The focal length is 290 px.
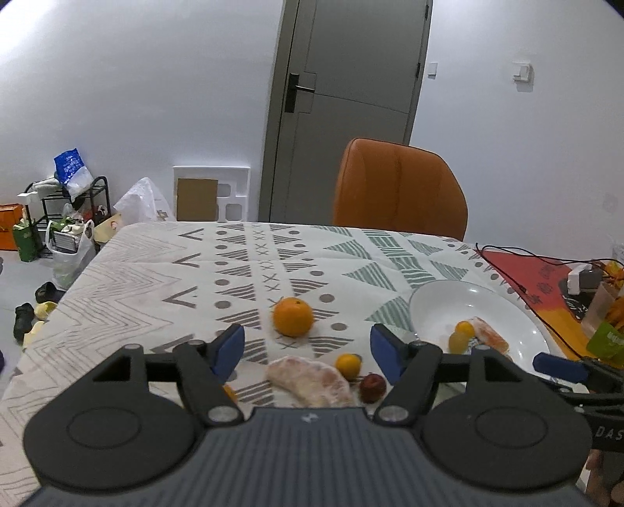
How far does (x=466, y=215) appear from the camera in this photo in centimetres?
83.0

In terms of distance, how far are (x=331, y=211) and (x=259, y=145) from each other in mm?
615

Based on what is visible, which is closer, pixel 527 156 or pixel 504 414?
pixel 504 414

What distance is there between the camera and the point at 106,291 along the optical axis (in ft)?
0.988

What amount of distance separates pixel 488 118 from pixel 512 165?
268mm

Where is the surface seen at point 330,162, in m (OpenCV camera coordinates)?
(0.130, -0.589, 1.678)

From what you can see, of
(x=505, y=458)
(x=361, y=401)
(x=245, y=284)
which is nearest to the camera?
(x=505, y=458)

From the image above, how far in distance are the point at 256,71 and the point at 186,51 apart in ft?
1.416

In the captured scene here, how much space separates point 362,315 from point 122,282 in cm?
31.1

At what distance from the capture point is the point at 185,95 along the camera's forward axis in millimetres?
1319

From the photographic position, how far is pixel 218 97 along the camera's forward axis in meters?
1.370

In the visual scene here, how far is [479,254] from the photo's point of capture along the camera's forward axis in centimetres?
57.0

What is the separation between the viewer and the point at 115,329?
252mm

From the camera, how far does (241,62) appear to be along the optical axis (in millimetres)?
1287

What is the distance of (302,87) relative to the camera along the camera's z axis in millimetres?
1420

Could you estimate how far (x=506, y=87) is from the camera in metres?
0.849

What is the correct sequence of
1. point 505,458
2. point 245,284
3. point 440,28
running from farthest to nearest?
point 440,28 → point 245,284 → point 505,458

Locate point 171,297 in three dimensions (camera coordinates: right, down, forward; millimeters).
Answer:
(-164, 44, 316)

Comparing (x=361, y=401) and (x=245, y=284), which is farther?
(x=245, y=284)

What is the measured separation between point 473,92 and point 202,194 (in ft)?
5.121

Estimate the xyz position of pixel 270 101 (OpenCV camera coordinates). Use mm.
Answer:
(-216, -884, 1436)

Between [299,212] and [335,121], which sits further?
[299,212]

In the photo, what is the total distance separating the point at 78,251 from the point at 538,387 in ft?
5.602
